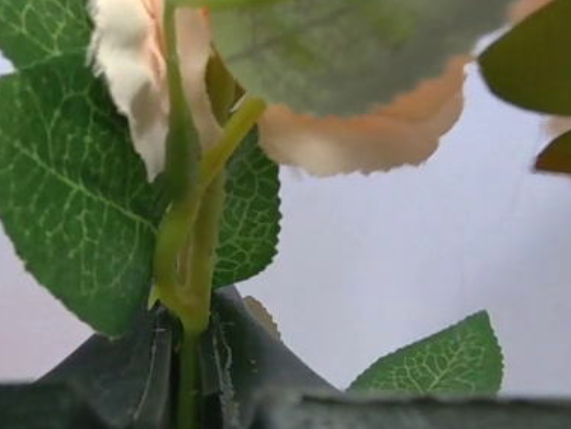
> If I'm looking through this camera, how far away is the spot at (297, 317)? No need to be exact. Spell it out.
Seventy-three centimetres.
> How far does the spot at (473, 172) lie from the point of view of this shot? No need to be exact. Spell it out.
Sixty-five centimetres.
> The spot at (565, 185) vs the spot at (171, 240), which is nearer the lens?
The spot at (171, 240).
